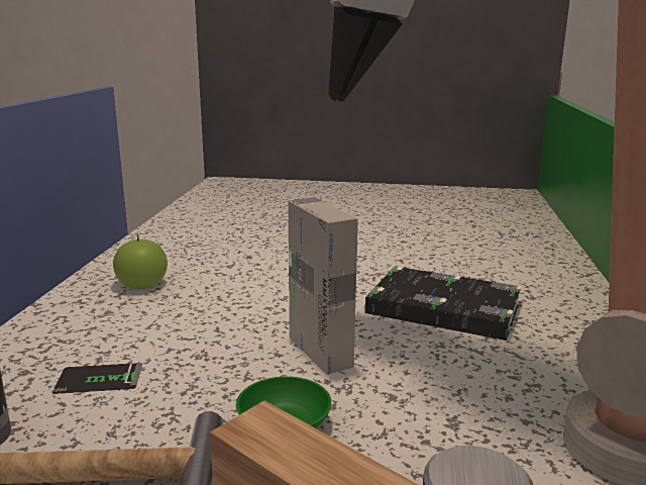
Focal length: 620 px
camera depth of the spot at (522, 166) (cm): 149.2
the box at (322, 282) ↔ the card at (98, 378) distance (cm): 26.8
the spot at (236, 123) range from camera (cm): 155.4
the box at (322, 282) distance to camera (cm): 66.6
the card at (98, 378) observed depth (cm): 68.0
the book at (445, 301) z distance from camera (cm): 82.4
